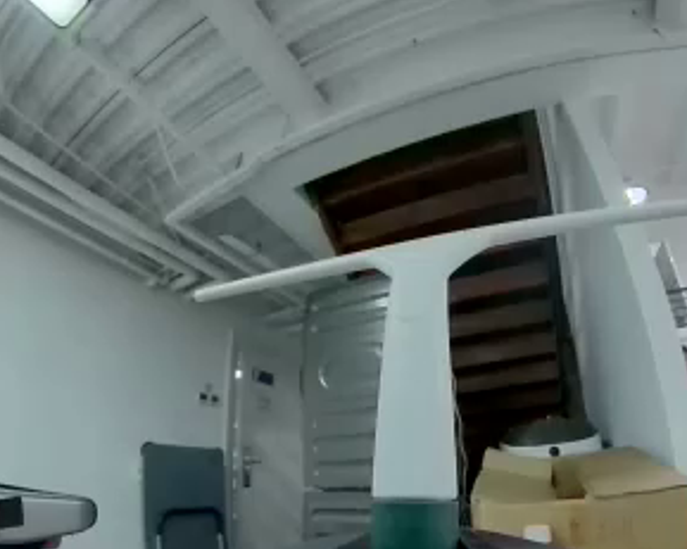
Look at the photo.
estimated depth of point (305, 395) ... 1.38 meters.
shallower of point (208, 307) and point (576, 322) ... Point (576, 322).
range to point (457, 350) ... 2.41 meters.
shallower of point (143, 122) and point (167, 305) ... Point (143, 122).
